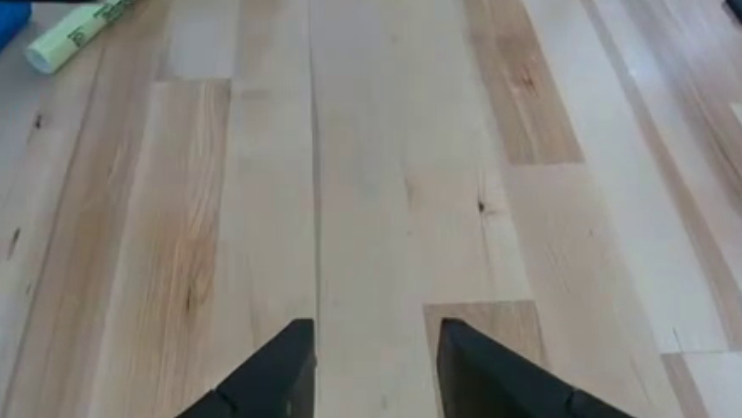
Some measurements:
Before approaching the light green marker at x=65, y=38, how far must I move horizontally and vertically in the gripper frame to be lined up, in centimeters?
It's 16.2 centimeters to the left and 6.3 centimeters up in the gripper's frame.
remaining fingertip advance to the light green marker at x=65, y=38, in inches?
It's 9.4 inches.
